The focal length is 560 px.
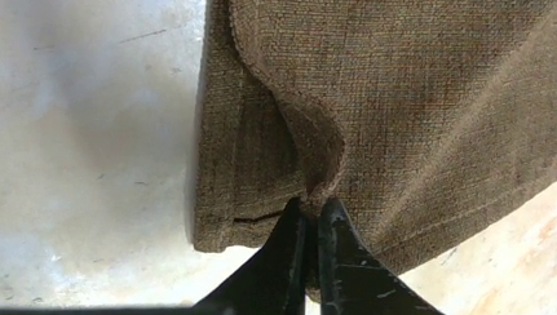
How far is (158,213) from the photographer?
14.5cm

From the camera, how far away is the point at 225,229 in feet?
0.509

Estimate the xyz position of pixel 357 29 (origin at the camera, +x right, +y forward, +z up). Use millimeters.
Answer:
(20, 142, 33)

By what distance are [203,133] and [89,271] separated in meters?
0.045

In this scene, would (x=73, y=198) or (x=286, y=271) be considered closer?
(x=286, y=271)

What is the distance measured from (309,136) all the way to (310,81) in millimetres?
16

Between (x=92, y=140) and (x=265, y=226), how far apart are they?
0.056 m

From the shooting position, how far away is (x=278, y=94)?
0.140m

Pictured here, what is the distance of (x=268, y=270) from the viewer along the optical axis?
97 mm

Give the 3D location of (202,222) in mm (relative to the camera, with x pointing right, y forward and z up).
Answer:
(-20, 151, -17)

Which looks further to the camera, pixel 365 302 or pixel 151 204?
pixel 151 204

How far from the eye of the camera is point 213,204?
0.149 meters

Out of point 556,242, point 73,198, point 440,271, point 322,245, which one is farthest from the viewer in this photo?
point 556,242

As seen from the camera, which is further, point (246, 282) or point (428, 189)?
point (428, 189)

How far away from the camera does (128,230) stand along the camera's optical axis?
0.468ft

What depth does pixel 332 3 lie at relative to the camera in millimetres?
136

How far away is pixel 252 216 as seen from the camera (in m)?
0.157

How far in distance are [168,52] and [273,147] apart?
40 mm

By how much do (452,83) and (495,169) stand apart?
2.06 inches

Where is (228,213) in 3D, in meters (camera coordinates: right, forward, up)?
(-0.013, 0.153, -0.015)

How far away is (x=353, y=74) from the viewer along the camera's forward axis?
0.147 metres

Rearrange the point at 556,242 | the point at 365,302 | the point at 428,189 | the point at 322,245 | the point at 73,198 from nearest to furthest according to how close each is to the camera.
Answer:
the point at 365,302 < the point at 322,245 < the point at 73,198 < the point at 428,189 < the point at 556,242
